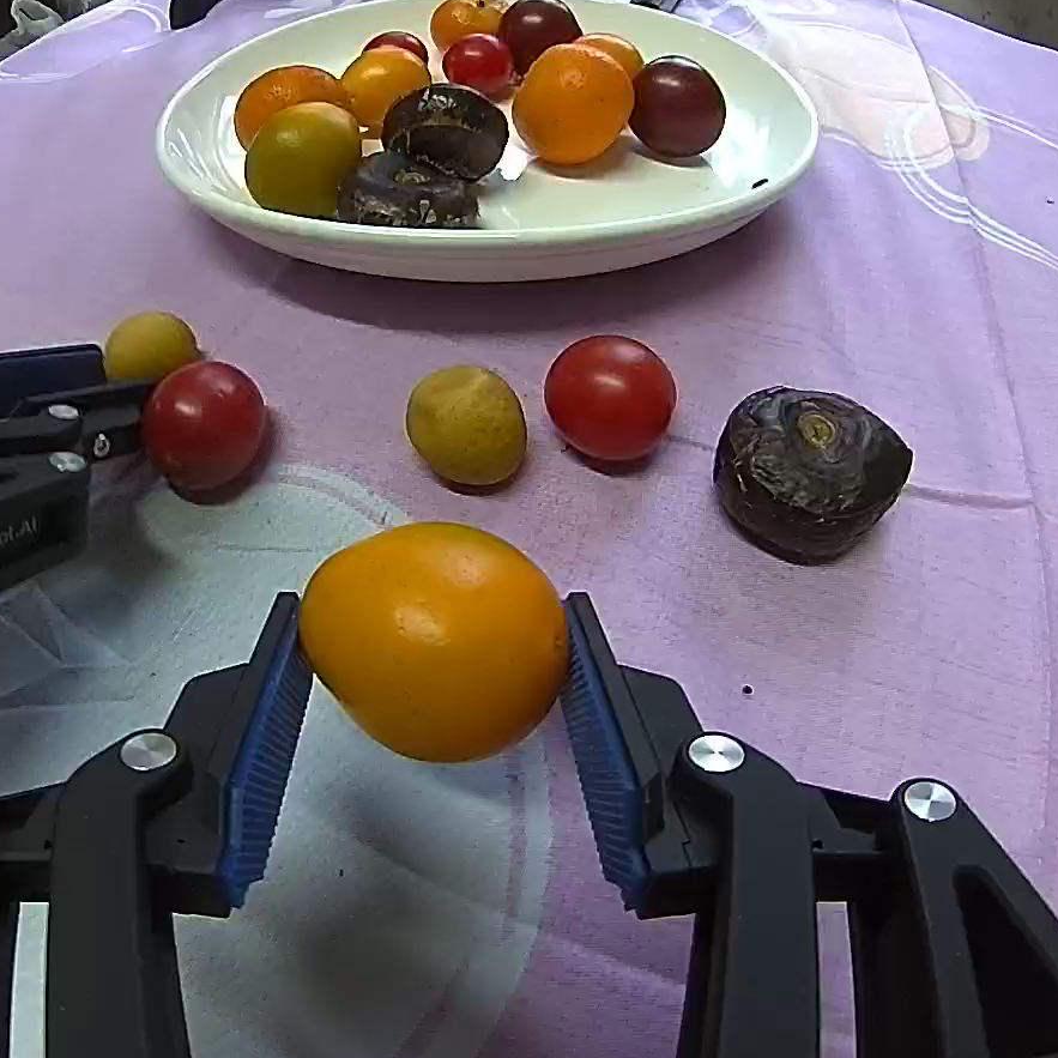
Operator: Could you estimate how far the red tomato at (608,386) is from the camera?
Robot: The depth is 16.4cm.
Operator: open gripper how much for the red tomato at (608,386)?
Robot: I'd say 3.1cm.
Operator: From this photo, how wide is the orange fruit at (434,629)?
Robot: Approximately 3.4cm.
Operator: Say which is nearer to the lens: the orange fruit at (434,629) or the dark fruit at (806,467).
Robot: The orange fruit is nearer the lens.
